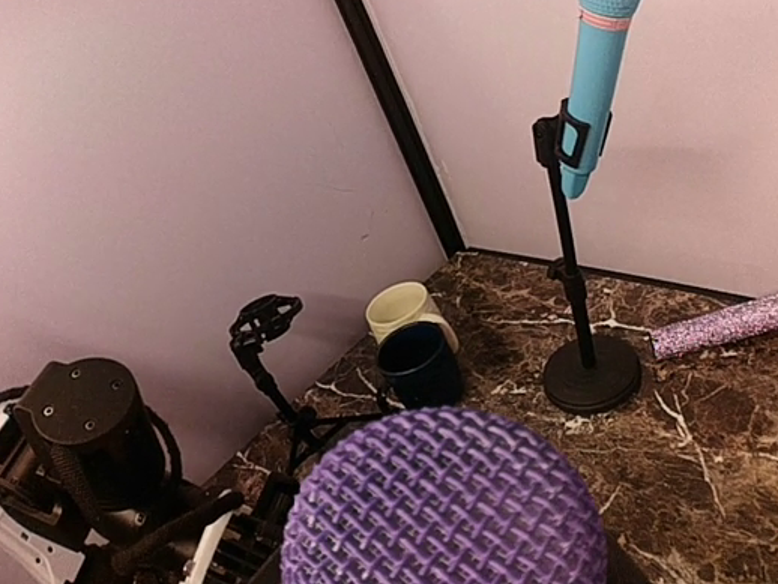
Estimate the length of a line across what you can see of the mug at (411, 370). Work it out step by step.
Real span ≈ 8.4 cm
Edge pixels: (385, 379), (454, 356)
Apparent span = √((454 − 385)² + (379 − 356)²) = 73 px
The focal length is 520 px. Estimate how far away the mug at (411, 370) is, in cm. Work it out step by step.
Distance = focal length × real span / apparent span = 520 × 8.4 / 73 = 59.8 cm
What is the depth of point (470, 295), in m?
0.798
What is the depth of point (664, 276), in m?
0.673
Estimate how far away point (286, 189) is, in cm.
73.2
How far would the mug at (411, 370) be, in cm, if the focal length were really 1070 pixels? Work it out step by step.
Distance = focal length × real span / apparent span = 1070 × 8.4 / 73 = 123.1 cm
